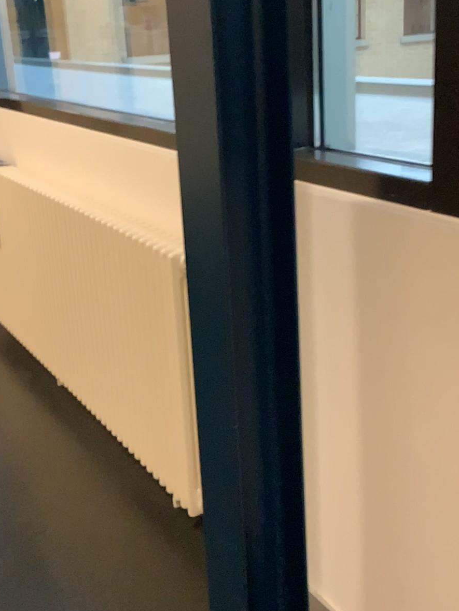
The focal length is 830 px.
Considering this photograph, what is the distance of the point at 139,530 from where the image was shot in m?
2.39

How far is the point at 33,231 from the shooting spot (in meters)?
3.12

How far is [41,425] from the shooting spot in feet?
9.88

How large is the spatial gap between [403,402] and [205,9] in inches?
31.6

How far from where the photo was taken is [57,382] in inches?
130

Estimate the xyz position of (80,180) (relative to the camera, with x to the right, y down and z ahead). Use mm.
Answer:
(-502, -422, 2787)

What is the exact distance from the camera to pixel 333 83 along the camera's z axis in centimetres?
176

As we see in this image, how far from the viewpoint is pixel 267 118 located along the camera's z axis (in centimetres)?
146

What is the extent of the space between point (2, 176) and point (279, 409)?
7.12ft

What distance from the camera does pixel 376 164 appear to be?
5.30ft

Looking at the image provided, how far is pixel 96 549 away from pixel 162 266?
2.64 ft

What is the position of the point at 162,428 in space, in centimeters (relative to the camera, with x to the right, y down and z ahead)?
(-19, 35, 238)

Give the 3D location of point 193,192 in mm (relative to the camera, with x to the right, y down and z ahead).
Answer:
(-63, -197, 1432)

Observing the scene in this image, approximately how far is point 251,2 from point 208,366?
2.22ft

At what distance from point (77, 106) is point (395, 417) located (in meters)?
1.79

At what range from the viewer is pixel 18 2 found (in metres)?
4.24

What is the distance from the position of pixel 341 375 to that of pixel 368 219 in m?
0.37

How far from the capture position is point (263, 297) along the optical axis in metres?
1.57
